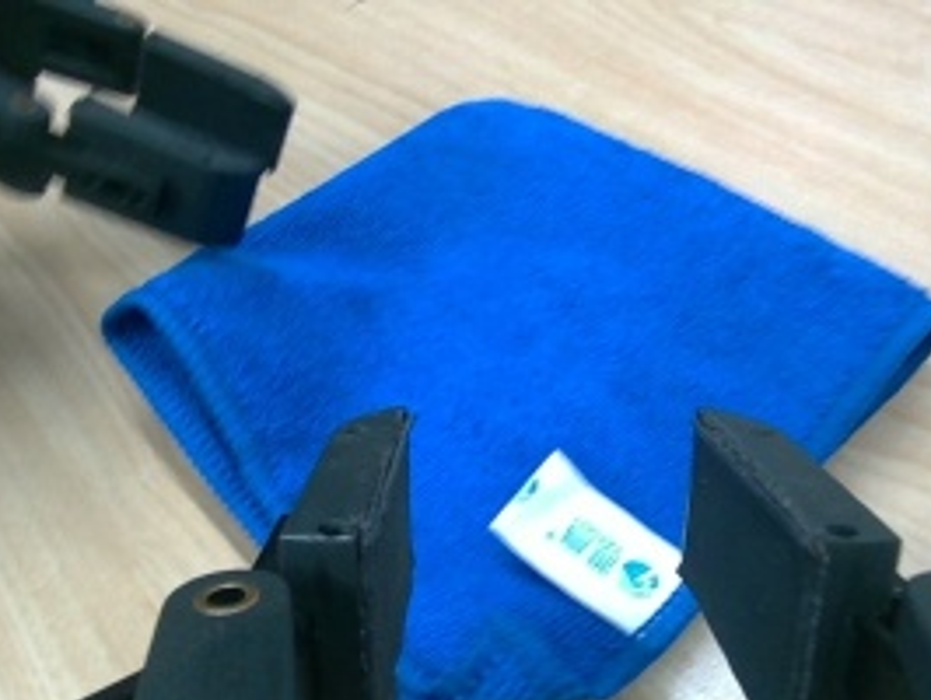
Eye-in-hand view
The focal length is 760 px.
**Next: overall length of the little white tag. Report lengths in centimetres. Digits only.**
3

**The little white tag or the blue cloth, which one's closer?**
little white tag

